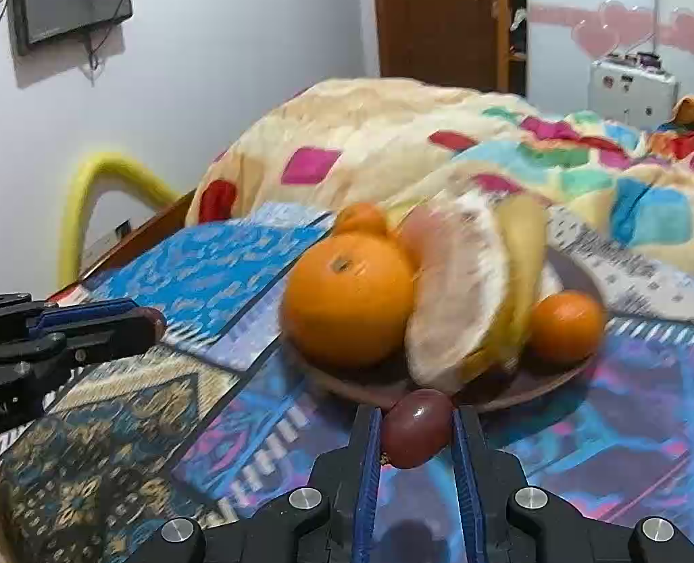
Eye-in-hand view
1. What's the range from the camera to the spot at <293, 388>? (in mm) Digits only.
217
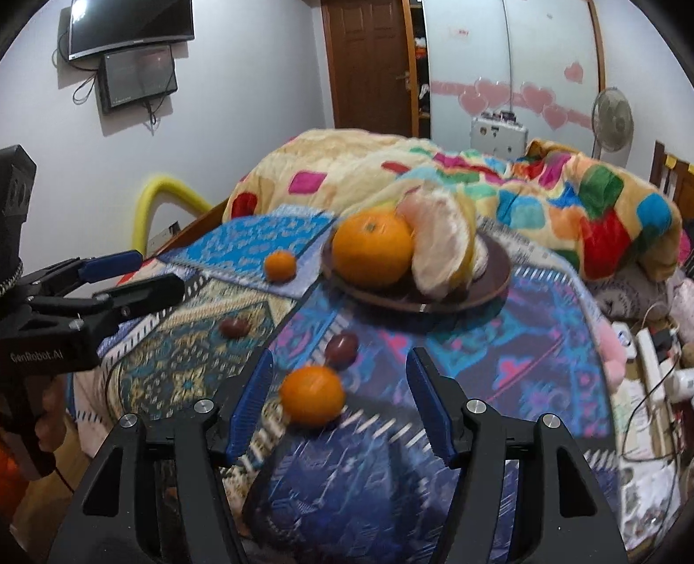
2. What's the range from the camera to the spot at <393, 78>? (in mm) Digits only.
2006
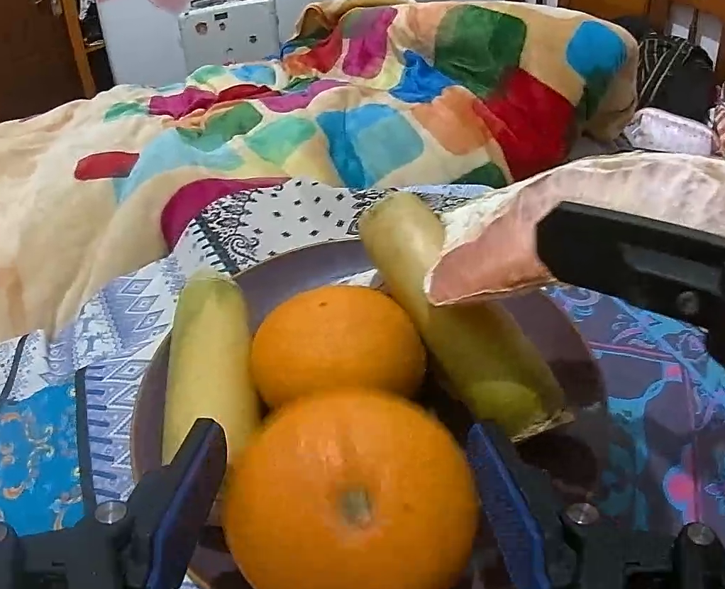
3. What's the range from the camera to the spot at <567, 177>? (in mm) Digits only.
100
